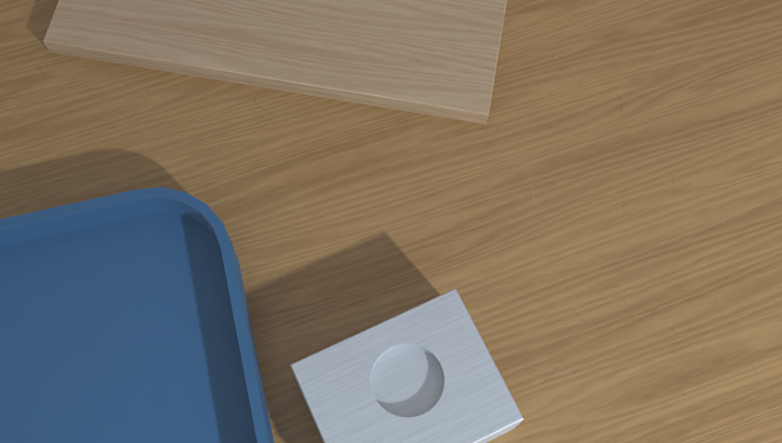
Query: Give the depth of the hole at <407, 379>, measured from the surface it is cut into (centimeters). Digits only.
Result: 0.6
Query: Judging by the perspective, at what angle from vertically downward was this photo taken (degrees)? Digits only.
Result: 21
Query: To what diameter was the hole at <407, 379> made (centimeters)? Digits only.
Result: 2.7
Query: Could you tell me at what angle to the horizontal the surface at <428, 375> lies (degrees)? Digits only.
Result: 0
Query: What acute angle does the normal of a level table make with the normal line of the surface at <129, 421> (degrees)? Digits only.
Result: 0
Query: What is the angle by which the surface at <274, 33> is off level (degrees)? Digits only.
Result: 0
